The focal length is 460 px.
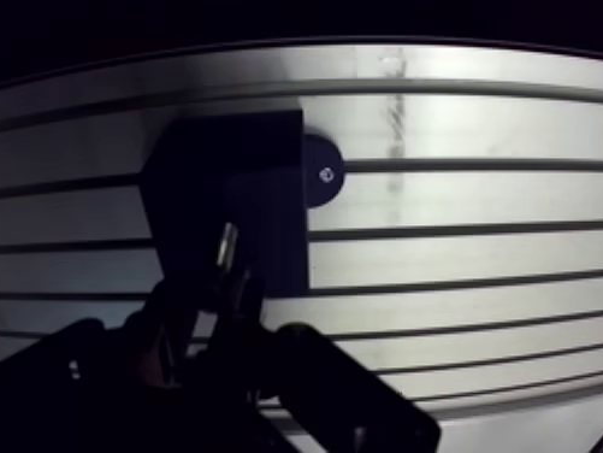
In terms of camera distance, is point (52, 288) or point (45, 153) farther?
point (52, 288)

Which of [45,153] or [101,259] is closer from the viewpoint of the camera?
[45,153]

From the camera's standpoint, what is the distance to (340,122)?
0.26 m

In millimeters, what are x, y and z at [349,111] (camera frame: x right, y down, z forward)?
(27, -64, 252)

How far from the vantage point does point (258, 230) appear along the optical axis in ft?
0.69

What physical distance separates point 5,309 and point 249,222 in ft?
0.95

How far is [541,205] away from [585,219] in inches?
1.80

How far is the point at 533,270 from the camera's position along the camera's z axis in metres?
0.32

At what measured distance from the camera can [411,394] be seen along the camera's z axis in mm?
408

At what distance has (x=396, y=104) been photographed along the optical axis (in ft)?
0.82

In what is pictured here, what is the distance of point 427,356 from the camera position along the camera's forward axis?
1.225ft

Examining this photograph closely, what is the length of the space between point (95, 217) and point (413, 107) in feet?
0.71

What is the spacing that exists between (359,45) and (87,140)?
17.0cm

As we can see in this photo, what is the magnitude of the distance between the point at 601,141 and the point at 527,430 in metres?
0.35

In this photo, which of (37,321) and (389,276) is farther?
(37,321)

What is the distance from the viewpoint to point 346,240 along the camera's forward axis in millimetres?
304

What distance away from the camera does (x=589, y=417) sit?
0.44m

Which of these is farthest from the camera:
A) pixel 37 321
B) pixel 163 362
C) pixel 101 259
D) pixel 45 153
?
pixel 37 321

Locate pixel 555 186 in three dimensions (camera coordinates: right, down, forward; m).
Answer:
(0.171, -0.028, 0.276)

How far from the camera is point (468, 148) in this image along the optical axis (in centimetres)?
26.3

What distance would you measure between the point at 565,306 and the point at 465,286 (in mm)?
105

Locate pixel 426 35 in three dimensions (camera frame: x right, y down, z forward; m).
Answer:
(0.068, -0.104, 0.230)

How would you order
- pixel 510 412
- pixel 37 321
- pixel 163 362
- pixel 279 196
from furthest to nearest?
pixel 510 412 > pixel 37 321 > pixel 279 196 > pixel 163 362
